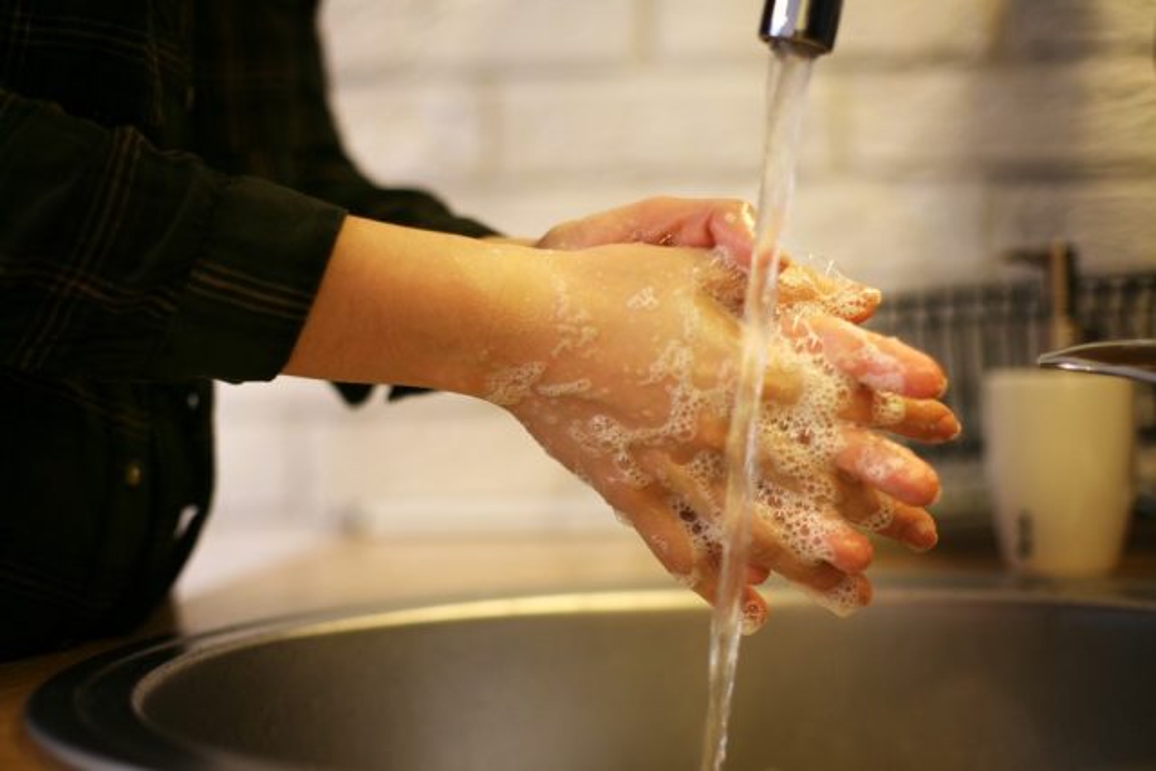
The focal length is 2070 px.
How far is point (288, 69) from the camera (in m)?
1.110
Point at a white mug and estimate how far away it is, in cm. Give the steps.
Pixel: (1059, 468)
Edge pixels: (1050, 371), (1068, 576)
Span in the image = √((1068 - 1050)² + (576 - 371)²) = 206 px
Real span ≈ 10.5 cm
Depth = focal length × real span / span in the image = 2070 × 10.5 / 206 = 105.5 cm
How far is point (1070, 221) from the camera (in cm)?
130.2
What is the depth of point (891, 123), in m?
1.327
